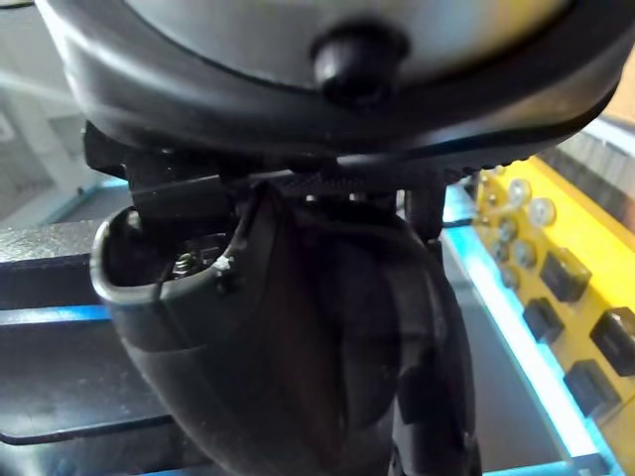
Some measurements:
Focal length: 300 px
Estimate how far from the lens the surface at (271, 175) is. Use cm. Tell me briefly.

From where the picture was taken, the surface at (271, 175) is about 6.8 centimeters away.

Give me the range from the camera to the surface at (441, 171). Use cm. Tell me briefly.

The distance from the camera to the surface at (441, 171) is 7.0 centimeters.

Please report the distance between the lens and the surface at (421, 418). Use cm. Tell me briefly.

The surface at (421, 418) is at a depth of 9.3 centimeters.

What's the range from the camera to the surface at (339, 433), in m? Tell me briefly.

The depth of the surface at (339, 433) is 0.086 meters.

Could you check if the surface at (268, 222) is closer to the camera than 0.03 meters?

no

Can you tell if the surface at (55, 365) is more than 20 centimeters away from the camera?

no

